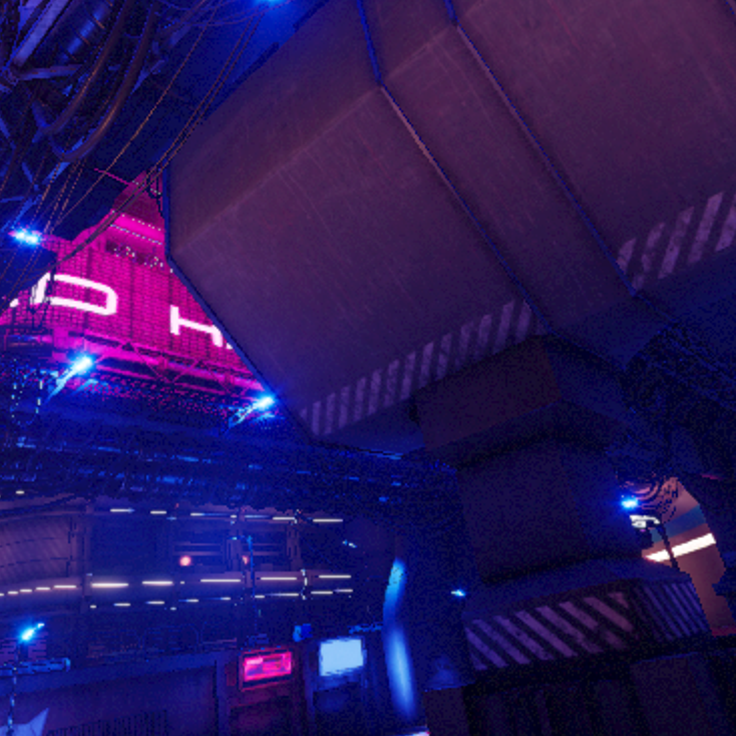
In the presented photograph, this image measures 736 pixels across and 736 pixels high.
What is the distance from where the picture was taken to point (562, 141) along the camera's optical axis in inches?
356

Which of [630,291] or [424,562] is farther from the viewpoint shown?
[424,562]

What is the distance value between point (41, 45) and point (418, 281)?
29.9ft

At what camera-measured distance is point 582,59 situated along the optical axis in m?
8.40

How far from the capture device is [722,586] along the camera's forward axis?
110 feet

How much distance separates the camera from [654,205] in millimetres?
9100

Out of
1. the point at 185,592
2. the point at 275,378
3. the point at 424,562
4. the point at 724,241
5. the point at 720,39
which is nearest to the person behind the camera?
the point at 720,39

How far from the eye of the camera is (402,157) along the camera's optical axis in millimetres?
9992

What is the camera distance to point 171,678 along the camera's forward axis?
96.3 feet

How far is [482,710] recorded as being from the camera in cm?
994

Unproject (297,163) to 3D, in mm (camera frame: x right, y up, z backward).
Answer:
(-1214, 3559, -10669)

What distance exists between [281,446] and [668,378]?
55.3 ft

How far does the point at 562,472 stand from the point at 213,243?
24.5ft

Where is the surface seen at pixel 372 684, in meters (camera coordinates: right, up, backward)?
(0.15, -17.14, -37.87)

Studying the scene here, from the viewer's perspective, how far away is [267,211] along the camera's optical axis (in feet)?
37.3

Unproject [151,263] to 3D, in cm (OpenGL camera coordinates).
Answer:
(-1508, 742, -4360)

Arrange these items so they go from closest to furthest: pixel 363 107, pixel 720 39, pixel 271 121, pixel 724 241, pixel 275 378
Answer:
pixel 720 39 < pixel 724 241 < pixel 363 107 < pixel 271 121 < pixel 275 378

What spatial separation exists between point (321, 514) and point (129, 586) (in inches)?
616

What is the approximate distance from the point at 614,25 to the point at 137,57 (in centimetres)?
713

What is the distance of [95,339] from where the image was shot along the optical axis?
36.9 metres

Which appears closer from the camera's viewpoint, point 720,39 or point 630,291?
point 720,39

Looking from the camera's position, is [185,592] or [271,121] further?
[185,592]

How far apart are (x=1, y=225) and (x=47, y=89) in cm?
492
